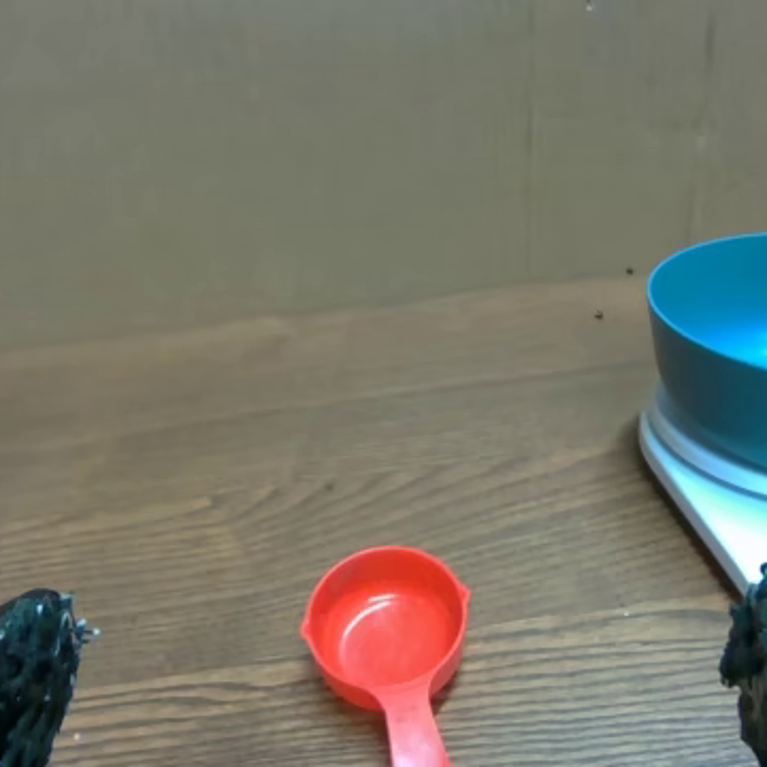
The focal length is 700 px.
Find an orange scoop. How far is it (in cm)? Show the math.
Pixel: (386, 625)
Endpoints: (307, 644), (459, 664)
Size in pixels = √((459 - 307)² + (664 - 644)²) = 153 px
Actual size ≈ 6.0 cm
Distance from the camera = focal length · actual size / size in pixels = 700 · 6.0 / 153 = 27.5 cm
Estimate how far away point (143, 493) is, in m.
0.406
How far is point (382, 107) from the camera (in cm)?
54.0
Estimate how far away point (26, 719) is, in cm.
8.5
